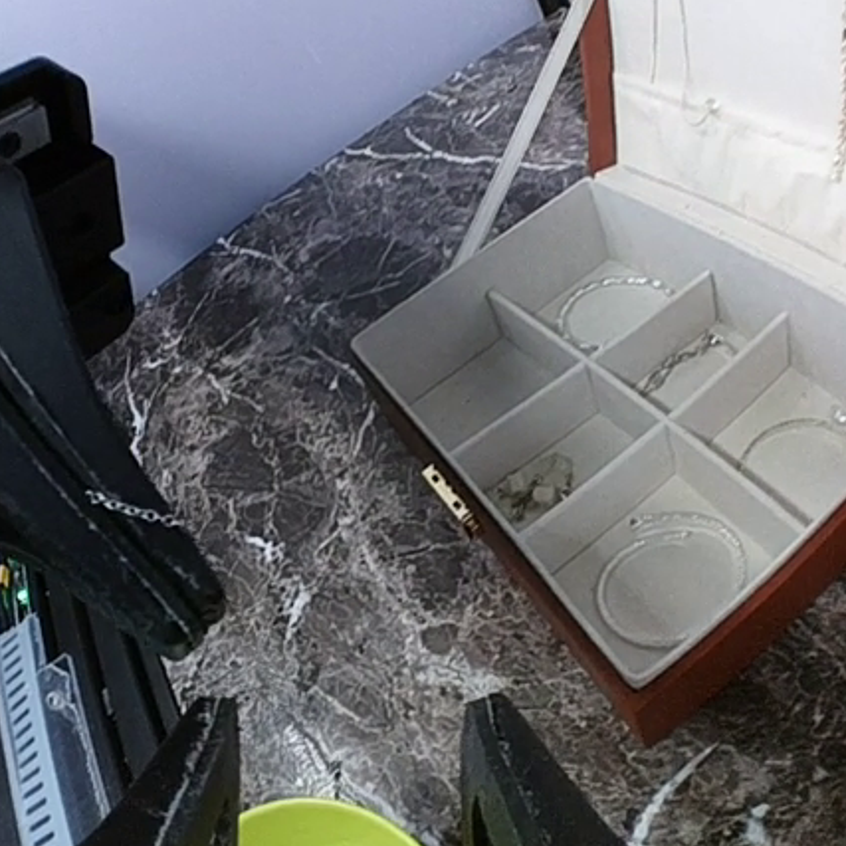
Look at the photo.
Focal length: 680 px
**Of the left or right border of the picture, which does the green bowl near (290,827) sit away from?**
Right.

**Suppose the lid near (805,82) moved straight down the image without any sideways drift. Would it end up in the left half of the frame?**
No.

